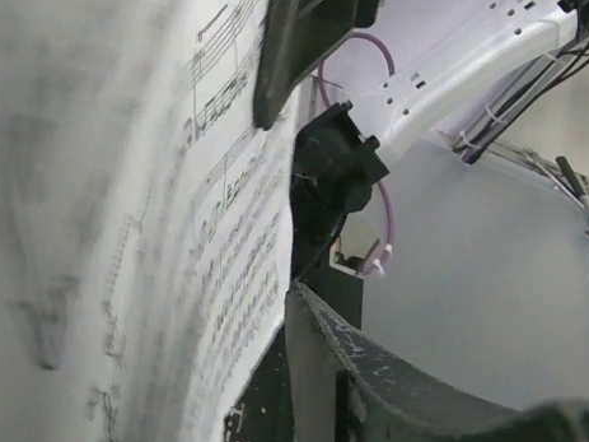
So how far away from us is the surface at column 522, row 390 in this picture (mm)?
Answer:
roughly 630 mm
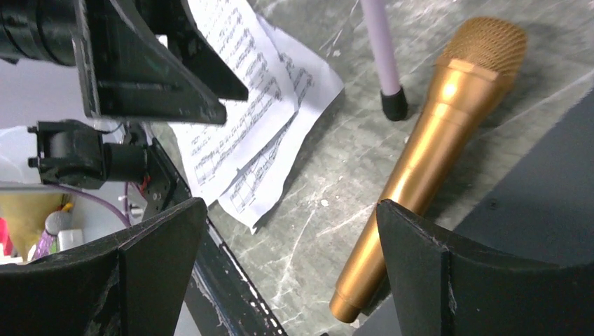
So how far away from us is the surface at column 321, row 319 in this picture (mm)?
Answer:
roughly 281 mm
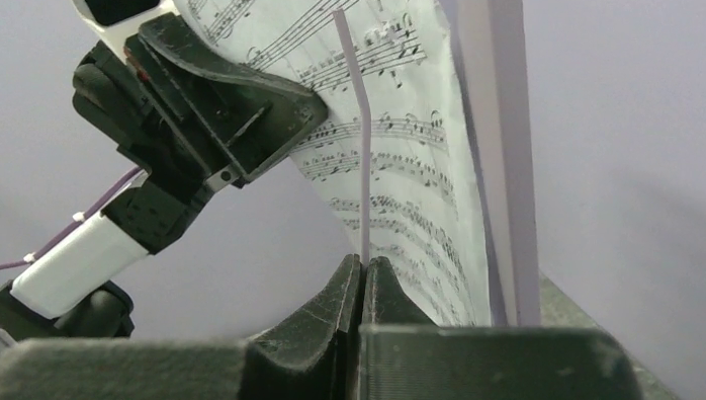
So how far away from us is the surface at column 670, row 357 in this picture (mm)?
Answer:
roughly 582 mm
